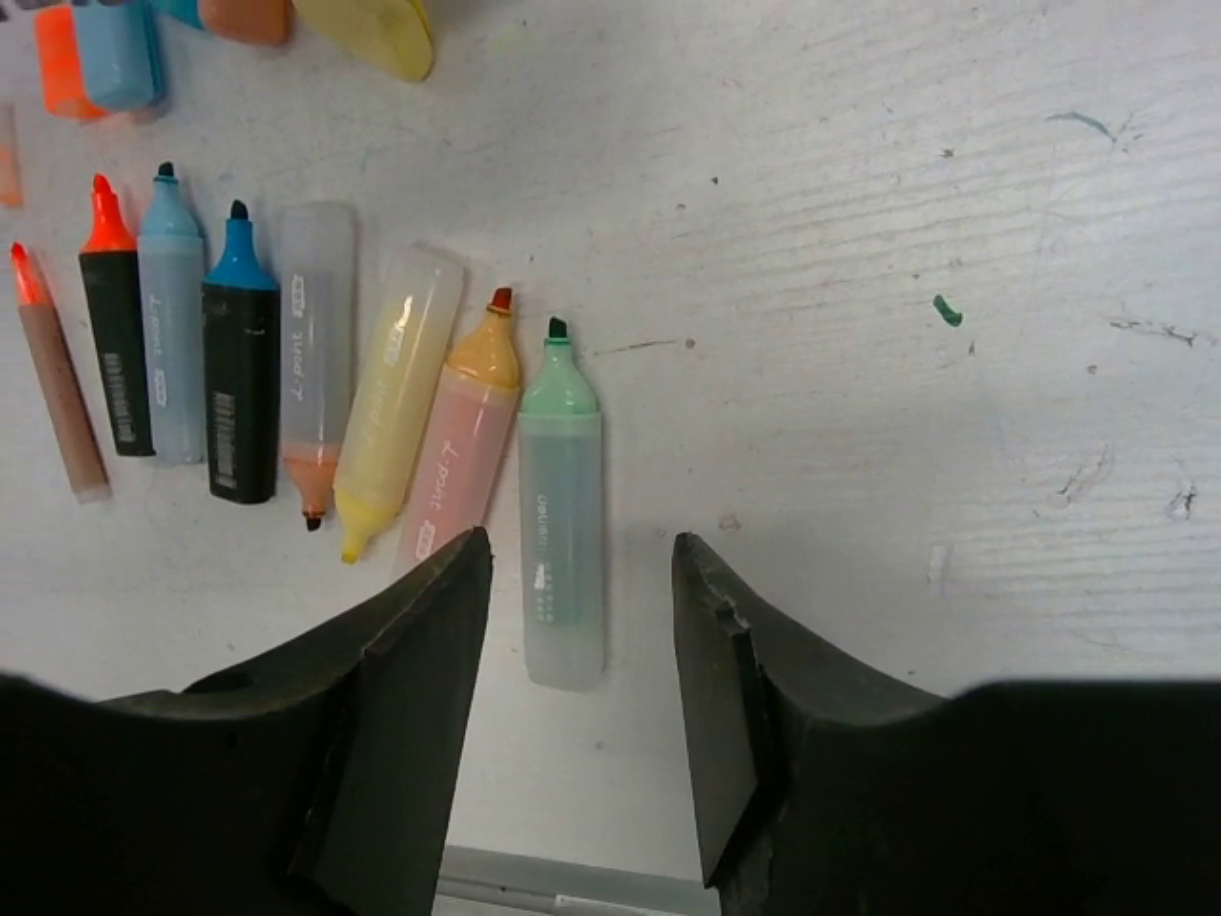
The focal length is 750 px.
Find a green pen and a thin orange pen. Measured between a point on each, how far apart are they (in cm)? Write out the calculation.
Green pen: pixel (563, 479), depth ≈ 20.9 cm
Thin orange pen: pixel (58, 392), depth ≈ 29.1 cm
Gap in the image plane ≈ 20.7 cm
Depth gap = 29.1 - 20.9 = 8.2 cm
Straight-line distance = √(gap in the image plane² + depth gap²) = √(20.7² + 8.2²) = 22.3 cm
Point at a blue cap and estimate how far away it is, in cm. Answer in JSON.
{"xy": [121, 46], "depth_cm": 24.1}
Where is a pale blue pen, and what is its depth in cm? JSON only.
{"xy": [174, 325], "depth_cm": 25.3}
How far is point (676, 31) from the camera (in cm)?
18.5
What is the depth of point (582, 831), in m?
0.231
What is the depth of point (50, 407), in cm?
29.2
